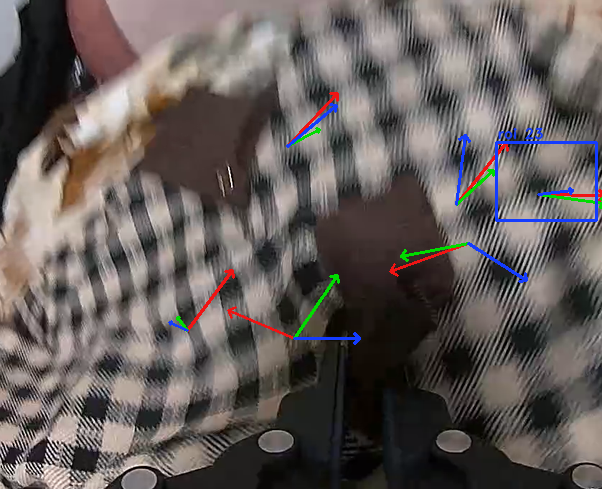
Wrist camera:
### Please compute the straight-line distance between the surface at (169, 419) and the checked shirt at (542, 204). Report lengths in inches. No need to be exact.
approximately 7 in

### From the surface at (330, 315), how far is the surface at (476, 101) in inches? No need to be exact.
approximately 4 in

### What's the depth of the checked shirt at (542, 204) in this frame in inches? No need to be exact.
approximately 6 in

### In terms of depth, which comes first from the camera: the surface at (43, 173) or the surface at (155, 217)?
the surface at (155, 217)

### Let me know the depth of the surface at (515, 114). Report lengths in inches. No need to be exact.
approximately 6 in

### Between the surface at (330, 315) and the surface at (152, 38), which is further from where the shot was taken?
the surface at (152, 38)

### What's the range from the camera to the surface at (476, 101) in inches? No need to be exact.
approximately 7 in

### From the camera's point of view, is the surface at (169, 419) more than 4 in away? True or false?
true

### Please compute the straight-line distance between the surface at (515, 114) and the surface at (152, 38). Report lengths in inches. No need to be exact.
approximately 14 in

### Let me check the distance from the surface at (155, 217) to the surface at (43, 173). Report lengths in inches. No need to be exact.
approximately 9 in

